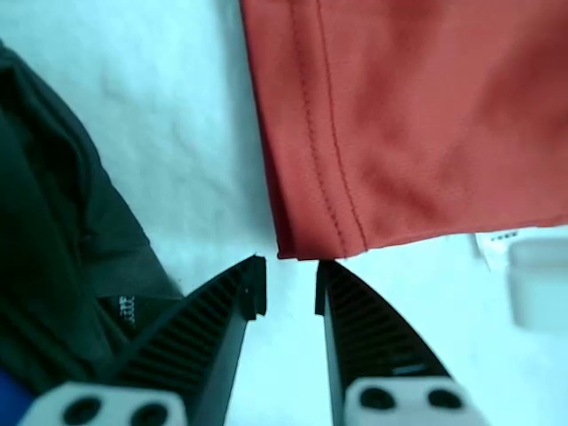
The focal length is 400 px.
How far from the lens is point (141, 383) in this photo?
7.8 cm

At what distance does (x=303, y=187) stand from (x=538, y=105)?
7.8 centimetres

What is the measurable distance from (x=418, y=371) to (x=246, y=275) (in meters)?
0.055

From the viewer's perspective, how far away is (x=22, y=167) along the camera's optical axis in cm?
9.7

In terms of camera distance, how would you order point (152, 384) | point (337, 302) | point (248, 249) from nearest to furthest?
1. point (152, 384)
2. point (337, 302)
3. point (248, 249)

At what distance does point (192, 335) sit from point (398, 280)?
0.258 ft

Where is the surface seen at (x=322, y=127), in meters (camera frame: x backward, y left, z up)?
(-0.118, -0.012, 0.025)

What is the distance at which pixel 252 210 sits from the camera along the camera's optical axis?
0.132 metres

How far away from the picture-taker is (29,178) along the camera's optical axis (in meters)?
0.099

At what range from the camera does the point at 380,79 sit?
119 millimetres

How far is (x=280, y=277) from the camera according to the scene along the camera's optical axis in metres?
0.141

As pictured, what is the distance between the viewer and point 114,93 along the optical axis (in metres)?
0.119

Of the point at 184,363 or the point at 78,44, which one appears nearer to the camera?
the point at 184,363

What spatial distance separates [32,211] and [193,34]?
2.51 inches

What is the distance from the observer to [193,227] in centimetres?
13.4

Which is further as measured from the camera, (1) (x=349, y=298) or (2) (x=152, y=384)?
(1) (x=349, y=298)

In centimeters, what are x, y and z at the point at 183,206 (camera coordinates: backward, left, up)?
(-13.2, 3.3, 0.2)
